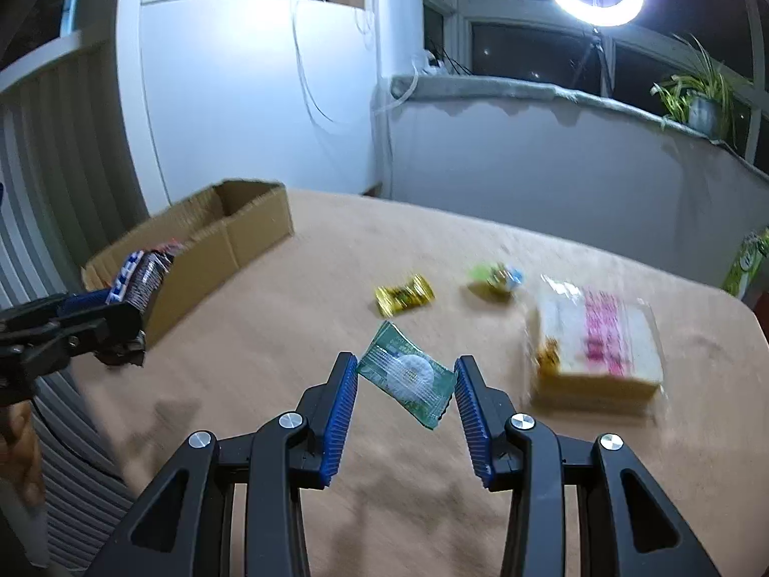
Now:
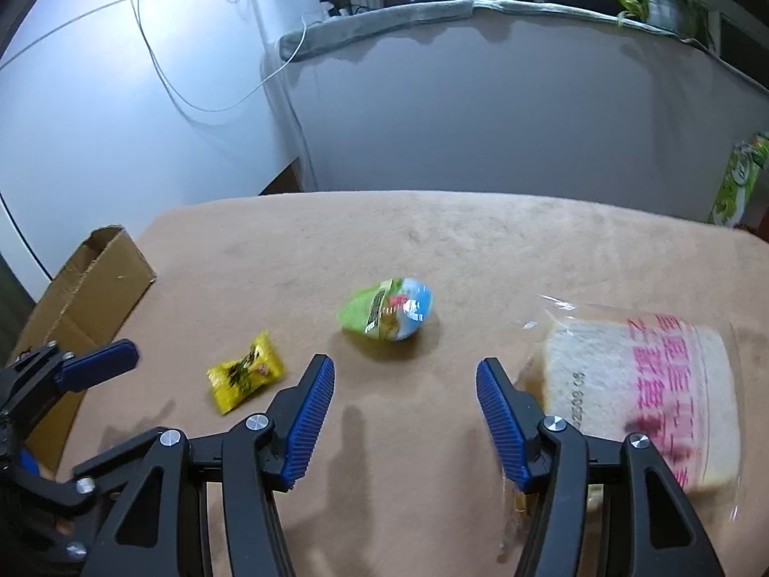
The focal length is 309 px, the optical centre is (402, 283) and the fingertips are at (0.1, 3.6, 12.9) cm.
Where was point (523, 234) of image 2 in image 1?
[568, 261]
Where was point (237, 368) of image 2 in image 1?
[399, 290]
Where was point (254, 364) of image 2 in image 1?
[413, 289]
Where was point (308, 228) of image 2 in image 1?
[431, 229]
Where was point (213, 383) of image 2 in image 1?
[379, 297]
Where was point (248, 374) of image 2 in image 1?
[409, 295]
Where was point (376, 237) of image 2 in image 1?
[481, 244]
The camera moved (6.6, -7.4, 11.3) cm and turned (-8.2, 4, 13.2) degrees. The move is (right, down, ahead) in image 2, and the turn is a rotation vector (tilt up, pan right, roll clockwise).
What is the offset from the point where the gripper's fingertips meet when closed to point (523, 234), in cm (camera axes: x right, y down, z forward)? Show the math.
In image 1: (568, 261)
Lens distortion: too large to triangulate
Depth ~ 19.5 cm
Right of the camera ~ 8.1 cm
Down from the camera ~ -3.3 cm
Offset = (right, down, depth) - fingertips = (8.1, -3.3, 19.5) - (0.1, 3.6, 12.9) = (8.0, -6.9, 6.6) cm
Would closing now pinch that exact spot? no
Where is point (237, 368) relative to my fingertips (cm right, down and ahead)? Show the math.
In image 1: (399, 290)
Lens distortion: too large to triangulate
Depth ~ 14.6 cm
Right of the camera ~ -9.0 cm
Down from the camera ~ 4.6 cm
Offset = (right, down, depth) - fingertips = (-9.0, 4.6, 14.6) - (0.1, 3.6, 12.9) = (-9.1, 1.0, 1.7) cm
Would closing now pinch that exact spot? no
